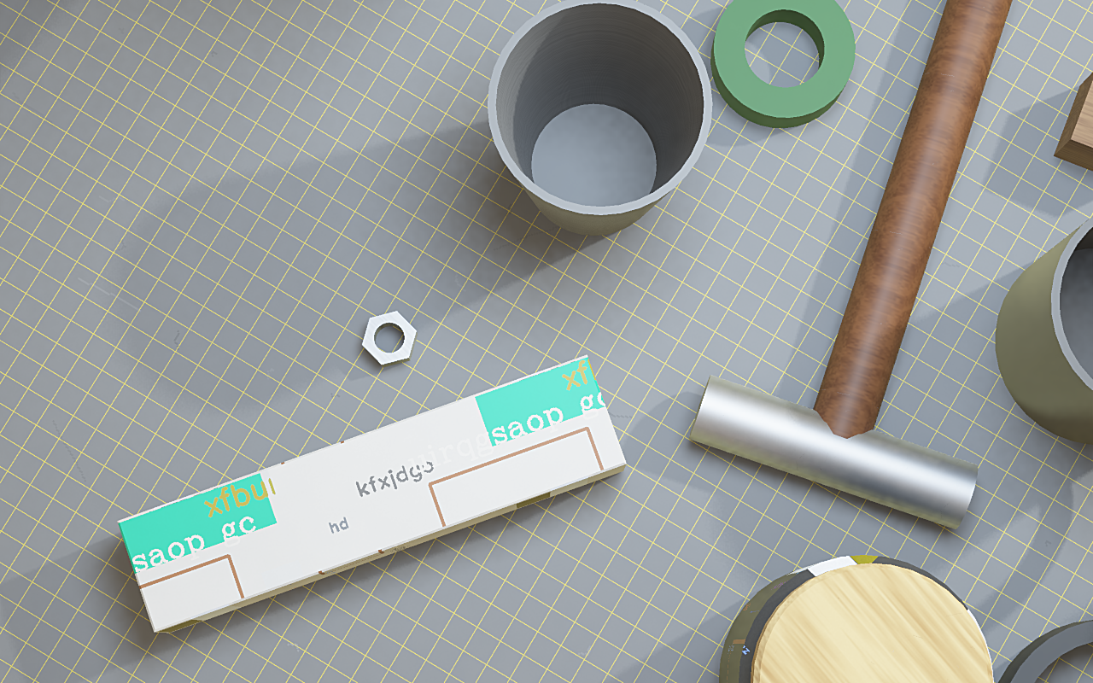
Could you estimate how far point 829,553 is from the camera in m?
0.92

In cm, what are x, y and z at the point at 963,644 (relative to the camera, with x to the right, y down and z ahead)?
(14.3, 10.4, 79.8)

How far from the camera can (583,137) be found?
0.94 m

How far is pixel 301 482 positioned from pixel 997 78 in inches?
12.84

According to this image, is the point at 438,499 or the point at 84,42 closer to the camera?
the point at 438,499

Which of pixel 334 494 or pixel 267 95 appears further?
pixel 267 95

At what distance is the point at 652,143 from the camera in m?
0.94

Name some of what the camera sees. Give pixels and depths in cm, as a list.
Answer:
- nut (383,323): 92.3 cm
- box (371,495): 88.6 cm

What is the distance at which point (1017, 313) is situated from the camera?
2.921 feet

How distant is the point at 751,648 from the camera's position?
0.81 m

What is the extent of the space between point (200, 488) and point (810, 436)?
9.53 inches

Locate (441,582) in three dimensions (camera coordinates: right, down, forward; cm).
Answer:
(-4.1, 9.5, 92.0)

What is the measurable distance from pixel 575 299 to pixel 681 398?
5.8cm

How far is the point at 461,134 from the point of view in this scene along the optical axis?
94.3 cm

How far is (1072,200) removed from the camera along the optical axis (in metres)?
0.94

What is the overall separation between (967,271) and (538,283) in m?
0.17

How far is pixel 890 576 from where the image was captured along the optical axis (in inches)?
31.54
